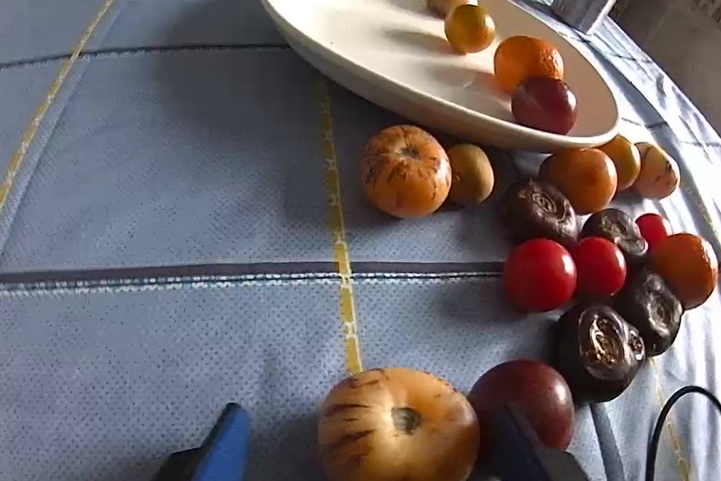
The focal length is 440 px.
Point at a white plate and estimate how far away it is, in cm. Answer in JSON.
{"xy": [353, 15], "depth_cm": 26.0}
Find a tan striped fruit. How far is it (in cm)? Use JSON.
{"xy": [396, 434], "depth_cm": 10.6}
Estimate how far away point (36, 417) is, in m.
0.110
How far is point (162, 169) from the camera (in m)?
0.169
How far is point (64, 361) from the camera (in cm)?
12.1
